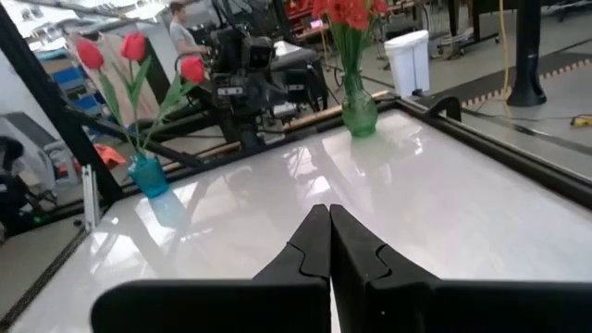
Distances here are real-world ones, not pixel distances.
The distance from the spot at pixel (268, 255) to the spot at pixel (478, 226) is 9.8 inches.
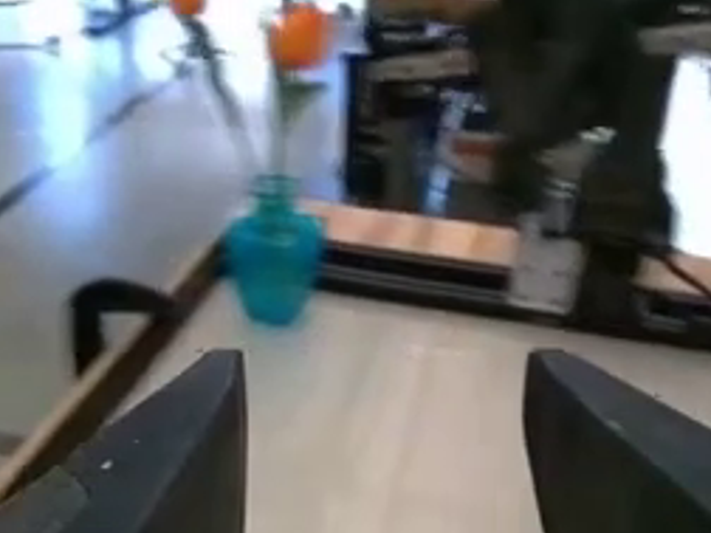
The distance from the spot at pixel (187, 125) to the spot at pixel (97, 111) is 16.1 inches.
